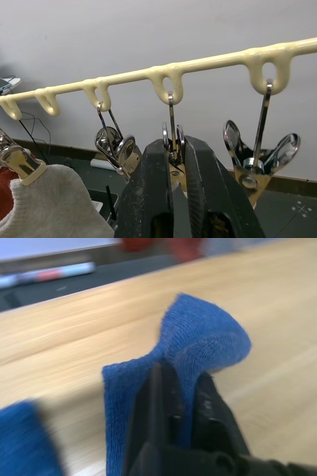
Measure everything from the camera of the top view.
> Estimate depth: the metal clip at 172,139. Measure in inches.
4.2 inches.
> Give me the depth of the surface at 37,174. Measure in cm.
19.3 centimeters.
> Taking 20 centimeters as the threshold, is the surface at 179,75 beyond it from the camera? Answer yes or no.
No.
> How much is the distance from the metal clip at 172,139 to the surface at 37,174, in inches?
5.9 inches.
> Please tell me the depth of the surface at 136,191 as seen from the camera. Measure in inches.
2.6 inches.
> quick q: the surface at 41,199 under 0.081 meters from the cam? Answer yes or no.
No.
